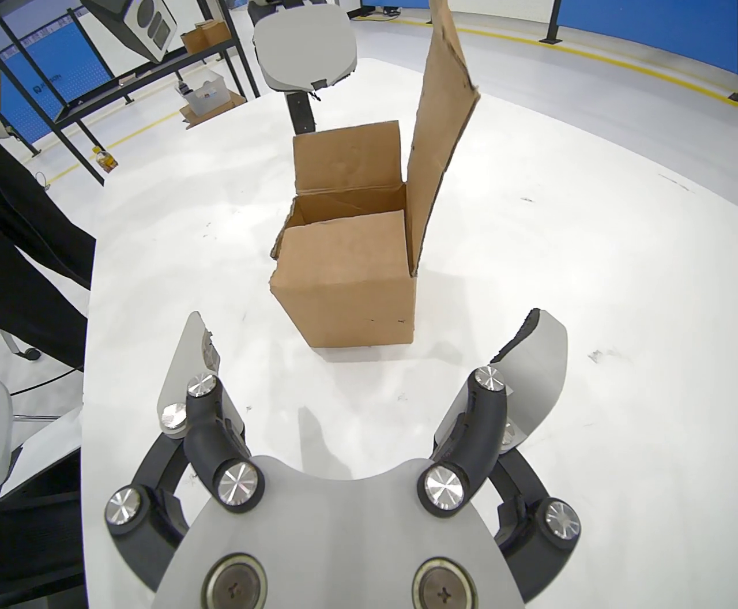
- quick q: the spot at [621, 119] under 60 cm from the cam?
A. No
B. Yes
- A. No
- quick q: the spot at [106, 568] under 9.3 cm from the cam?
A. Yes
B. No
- B. No
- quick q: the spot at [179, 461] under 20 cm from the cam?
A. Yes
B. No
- A. Yes
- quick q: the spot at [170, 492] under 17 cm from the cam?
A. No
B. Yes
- B. Yes
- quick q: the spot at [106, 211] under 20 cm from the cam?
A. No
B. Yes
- A. No
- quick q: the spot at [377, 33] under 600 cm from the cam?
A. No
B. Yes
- B. Yes
